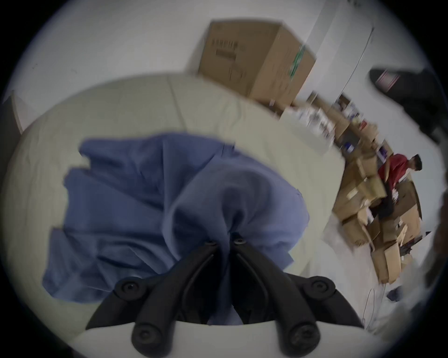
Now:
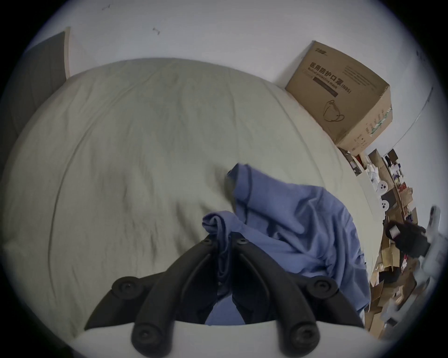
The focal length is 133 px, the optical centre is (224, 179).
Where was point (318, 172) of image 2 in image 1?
[184, 124]
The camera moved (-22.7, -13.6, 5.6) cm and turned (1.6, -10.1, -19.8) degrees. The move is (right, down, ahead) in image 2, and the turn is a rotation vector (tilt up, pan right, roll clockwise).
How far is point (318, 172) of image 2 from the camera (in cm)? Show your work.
Same point in image 1: (184, 124)
Lens distortion: too large to triangulate
Estimated depth ≈ 27.4 cm
